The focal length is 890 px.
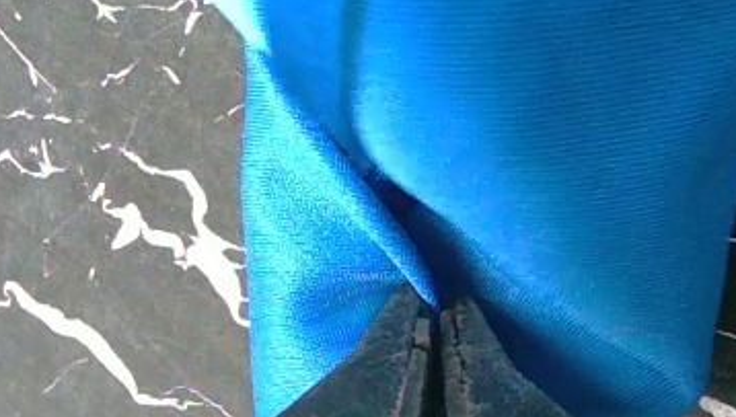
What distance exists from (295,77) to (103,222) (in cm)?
9.0

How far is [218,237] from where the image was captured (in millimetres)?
187

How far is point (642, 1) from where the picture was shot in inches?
4.43

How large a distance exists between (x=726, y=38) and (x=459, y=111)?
1.47 inches

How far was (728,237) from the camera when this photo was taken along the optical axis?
0.121 m

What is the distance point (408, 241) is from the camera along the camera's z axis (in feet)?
0.428

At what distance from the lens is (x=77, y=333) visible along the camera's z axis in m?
0.223

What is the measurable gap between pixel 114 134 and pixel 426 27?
0.307 feet

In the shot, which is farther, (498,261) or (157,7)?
(157,7)

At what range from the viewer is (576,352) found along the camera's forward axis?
0.416 feet

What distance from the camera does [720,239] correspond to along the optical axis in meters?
0.120

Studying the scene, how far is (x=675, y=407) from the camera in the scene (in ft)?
0.417

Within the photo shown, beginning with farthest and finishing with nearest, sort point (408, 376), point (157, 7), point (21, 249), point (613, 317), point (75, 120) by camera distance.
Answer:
1. point (21, 249)
2. point (75, 120)
3. point (157, 7)
4. point (613, 317)
5. point (408, 376)

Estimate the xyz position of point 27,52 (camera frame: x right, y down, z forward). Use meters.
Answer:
(-0.076, -0.035, 0.207)

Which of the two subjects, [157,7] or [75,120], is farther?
[75,120]

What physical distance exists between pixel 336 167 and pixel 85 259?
0.339 feet

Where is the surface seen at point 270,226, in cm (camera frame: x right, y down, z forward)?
(-1.5, 0.3, 14.1)

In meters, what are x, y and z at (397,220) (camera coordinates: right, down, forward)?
(0.005, 0.002, 0.132)

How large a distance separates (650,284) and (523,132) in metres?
0.028

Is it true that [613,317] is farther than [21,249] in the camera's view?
No

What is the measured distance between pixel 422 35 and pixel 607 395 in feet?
0.194

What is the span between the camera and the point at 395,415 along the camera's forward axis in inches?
3.55

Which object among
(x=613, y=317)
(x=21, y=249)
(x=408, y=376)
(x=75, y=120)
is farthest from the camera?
(x=21, y=249)
